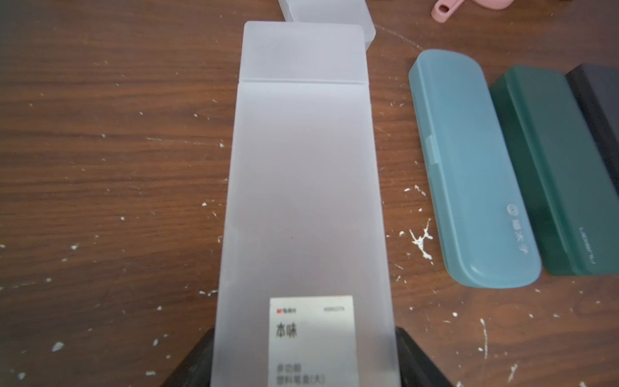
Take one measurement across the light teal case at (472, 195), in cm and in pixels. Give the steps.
Actual span ≈ 21.9 cm
Edges: (430, 50), (500, 288)
Span in pixels = √((500 - 430)² + (288 - 50)²) = 248 px
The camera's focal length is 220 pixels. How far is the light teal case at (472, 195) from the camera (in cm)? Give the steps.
Distance = focal length · actual span / span in pixels = 220 · 21.9 / 248 = 19.4 cm
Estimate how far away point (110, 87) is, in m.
0.169
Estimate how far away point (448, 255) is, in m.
0.172
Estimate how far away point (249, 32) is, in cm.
12.7
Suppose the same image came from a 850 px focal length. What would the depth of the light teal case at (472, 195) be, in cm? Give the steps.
Distance = focal length · actual span / span in pixels = 850 · 21.9 / 248 = 75.1 cm
